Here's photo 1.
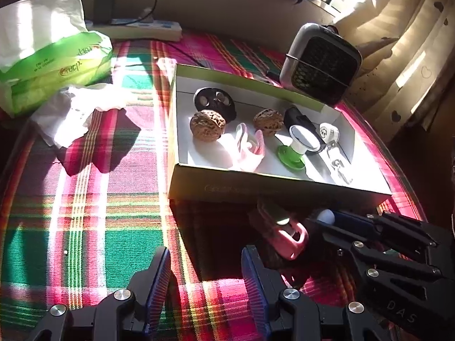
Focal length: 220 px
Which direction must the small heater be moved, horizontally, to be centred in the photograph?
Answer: left
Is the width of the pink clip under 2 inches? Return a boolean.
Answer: true
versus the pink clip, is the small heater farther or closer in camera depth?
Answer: farther
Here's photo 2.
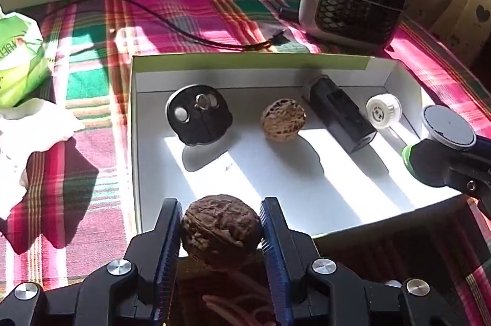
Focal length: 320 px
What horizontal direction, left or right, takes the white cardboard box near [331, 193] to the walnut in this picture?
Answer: left
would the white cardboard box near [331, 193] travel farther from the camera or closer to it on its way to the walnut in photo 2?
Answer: closer
